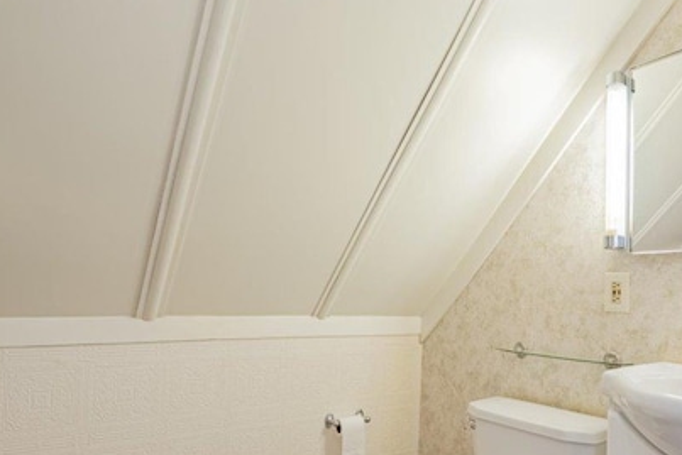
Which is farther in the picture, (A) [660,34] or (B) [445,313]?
(B) [445,313]

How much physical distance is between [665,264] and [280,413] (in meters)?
1.48

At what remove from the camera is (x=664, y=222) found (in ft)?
5.03

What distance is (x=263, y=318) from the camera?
2.07 m

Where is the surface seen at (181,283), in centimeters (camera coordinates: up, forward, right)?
(-19, 183, -52)

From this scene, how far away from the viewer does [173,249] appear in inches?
67.4

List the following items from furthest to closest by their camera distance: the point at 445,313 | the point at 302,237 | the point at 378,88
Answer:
the point at 445,313 → the point at 302,237 → the point at 378,88

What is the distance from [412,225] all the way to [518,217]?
42 centimetres

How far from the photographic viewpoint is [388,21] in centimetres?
149

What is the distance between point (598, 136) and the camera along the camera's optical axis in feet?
5.80

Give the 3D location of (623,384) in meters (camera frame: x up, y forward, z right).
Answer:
(-0.35, 1.09, 0.62)

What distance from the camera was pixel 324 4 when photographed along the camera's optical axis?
4.64 ft

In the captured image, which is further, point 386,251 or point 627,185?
point 386,251

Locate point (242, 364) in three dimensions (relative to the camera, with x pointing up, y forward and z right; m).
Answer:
(-0.52, 2.02, -0.36)

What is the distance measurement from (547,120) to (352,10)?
848 mm

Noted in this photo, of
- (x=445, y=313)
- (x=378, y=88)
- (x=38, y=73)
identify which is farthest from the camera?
(x=445, y=313)

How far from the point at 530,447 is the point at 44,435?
1.49 metres

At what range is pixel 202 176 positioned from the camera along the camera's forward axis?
1606 mm

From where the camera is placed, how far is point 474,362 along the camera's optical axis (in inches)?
83.8

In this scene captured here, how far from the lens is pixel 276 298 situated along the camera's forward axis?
6.73ft

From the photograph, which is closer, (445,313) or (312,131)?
(312,131)

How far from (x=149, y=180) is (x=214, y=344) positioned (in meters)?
0.68

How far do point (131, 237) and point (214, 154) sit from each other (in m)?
0.37
